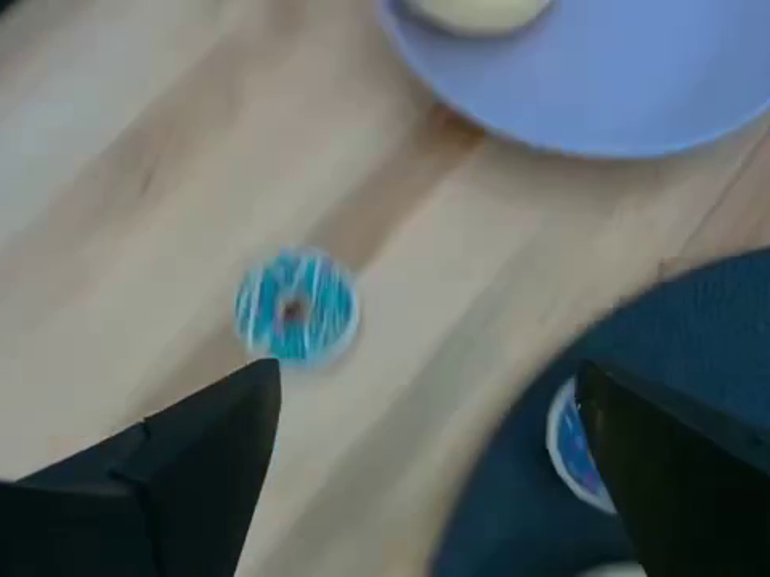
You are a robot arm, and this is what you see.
Comparing distances from the fingertips to the small blue donut at <297, 313> and to the lavender plate at <629, 79>, the shorter one belongs to the small blue donut.
